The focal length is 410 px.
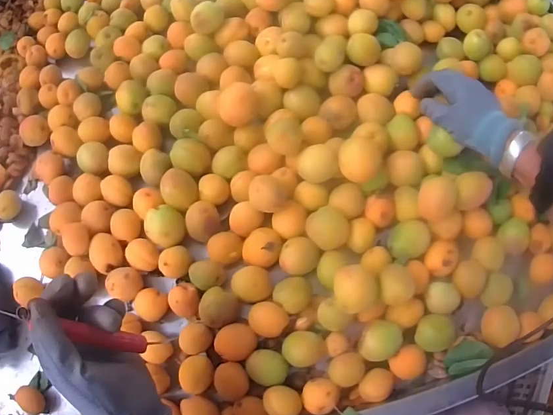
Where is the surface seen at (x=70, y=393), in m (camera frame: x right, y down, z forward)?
(-0.143, 0.137, 0.239)

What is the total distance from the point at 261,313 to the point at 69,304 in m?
0.19

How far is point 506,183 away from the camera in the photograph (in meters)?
0.44

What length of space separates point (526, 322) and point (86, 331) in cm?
43.5

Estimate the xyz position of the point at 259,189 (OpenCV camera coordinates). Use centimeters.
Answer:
(-1.7, -1.8, 41.7)

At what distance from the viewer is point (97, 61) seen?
493 millimetres

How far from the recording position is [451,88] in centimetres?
39.6

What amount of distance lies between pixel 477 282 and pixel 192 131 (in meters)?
0.37

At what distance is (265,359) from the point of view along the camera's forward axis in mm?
380

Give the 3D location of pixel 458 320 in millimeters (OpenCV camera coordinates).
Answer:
(204, 137, 423)

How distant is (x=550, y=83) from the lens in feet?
1.50

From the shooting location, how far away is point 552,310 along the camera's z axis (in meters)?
0.40

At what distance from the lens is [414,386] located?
387mm

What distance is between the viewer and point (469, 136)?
376 millimetres

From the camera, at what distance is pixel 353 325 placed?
1.368 ft
